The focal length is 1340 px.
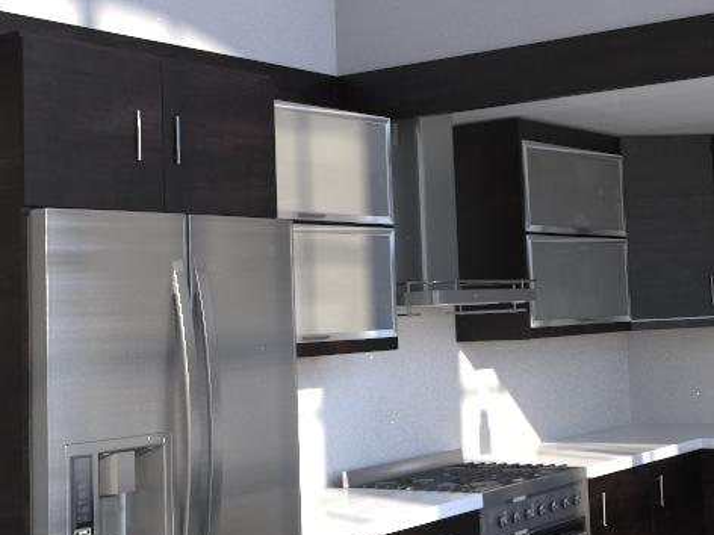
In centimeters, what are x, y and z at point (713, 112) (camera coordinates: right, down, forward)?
(151, -65, 554)

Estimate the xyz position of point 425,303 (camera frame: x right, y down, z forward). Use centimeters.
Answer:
(24, 12, 466)

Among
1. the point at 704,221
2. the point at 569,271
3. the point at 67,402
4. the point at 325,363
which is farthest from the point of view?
the point at 704,221

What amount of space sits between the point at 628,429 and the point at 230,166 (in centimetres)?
341

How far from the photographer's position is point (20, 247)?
3162mm

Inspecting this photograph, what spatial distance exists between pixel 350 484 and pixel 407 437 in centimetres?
53

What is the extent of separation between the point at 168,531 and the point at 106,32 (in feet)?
5.25

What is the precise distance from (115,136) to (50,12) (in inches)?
32.7

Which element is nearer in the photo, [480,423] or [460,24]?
[460,24]

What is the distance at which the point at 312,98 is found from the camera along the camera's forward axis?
4912 mm

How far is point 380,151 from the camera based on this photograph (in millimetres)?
4685

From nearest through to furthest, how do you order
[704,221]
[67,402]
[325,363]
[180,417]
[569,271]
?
[67,402], [180,417], [325,363], [569,271], [704,221]

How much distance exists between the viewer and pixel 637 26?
14.0ft

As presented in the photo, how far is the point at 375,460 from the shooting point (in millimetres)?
5164

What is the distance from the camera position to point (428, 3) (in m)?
4.81

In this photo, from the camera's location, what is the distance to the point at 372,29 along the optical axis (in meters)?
4.97

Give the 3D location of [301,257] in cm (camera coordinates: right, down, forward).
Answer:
(-17, -3, 432)

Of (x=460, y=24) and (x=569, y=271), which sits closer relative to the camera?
(x=460, y=24)

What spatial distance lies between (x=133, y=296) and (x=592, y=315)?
2.98 metres

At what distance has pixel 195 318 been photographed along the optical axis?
346cm

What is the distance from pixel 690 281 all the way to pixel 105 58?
11.9ft

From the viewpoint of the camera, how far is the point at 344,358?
5.04 m

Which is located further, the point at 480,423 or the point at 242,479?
the point at 480,423
